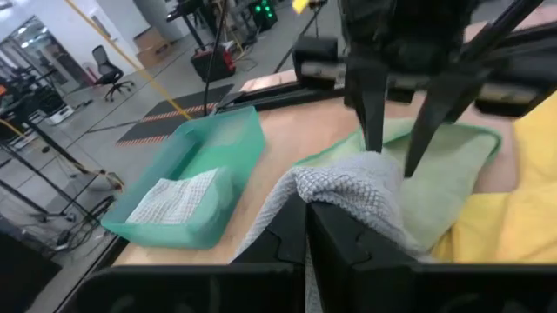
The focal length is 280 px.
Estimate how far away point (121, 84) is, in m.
5.506
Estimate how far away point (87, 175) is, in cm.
290.0
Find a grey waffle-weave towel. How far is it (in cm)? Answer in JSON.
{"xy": [354, 183], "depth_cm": 9.8}
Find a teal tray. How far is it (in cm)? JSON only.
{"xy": [215, 142], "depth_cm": 58.1}
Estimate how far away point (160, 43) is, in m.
5.448
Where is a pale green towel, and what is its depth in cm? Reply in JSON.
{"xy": [465, 144], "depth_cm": 30.9}
